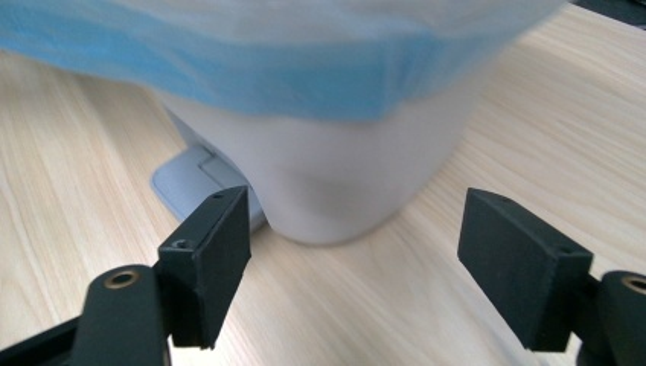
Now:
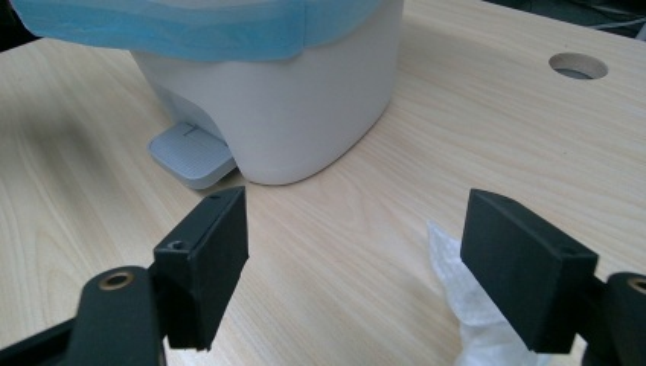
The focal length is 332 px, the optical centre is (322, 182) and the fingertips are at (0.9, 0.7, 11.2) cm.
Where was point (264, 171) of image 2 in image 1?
[299, 230]
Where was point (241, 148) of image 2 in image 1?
[275, 204]
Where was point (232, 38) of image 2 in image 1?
[296, 88]
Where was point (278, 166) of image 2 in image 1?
[320, 228]
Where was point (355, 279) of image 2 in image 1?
out of view
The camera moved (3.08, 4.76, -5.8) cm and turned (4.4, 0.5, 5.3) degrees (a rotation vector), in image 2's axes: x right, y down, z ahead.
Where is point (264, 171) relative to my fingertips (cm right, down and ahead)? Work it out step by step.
Same point in image 1: (299, 230)
Lens distortion: small
Without the rotation = (299, 230) rotated by (-4.4, -0.5, -5.3) degrees = (302, 258)
Shift in y = 258 - 171 = 87 px
Pixels from centre = 258 - 182 = 76 px
Depth = (focal length · move down - pixels from centre · move ahead) / shift = (332 · 4.76 - 76 · (-5.8)) / 87 = (1580.32 - (-440.8)) / 87 = 2021.12 / 87 = 23.2 cm
Right of the camera = (x - centre x) · depth / focal length = (264 - 322) · 23.2 / 332 = -4.1 cm
Down from the camera = (y - centre y) · depth / focal length = (171 - 182) · 23.2 / 332 = -0.8 cm
From the fingertips = (right, down, depth) - fingertips = (-4.1, -0.8, 23.2) - (0.9, 0.7, 11.2) = (-5.0, -1.5, 12.0) cm
If I closed now, would that point be between the fingertips? no
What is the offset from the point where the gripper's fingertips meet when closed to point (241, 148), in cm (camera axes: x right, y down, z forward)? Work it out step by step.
Same point in image 1: (275, 204)
Lens distortion: small
Without the rotation = (275, 204) rotated by (-4.4, -0.5, -5.3) degrees = (275, 234)
Shift in y = 234 - 148 = 86 px
Pixels from centre = 234 - 182 = 52 px
Depth = (focal length · move down - pixels from centre · move ahead) / shift = (332 · 4.76 - 52 · (-5.8)) / 86 = (1580.32 - (-301.6)) / 86 = 1881.92 / 86 = 21.9 cm
Right of the camera = (x - centre x) · depth / focal length = (241 - 322) · 21.9 / 332 = -5.3 cm
Down from the camera = (y - centre y) · depth / focal length = (148 - 182) · 21.9 / 332 = -2.2 cm
From the fingertips = (right, down, depth) - fingertips = (-5.3, -2.2, 21.9) - (0.9, 0.7, 11.2) = (-6.2, -2.9, 10.7) cm
If I closed now, would that point be between the fingertips? no
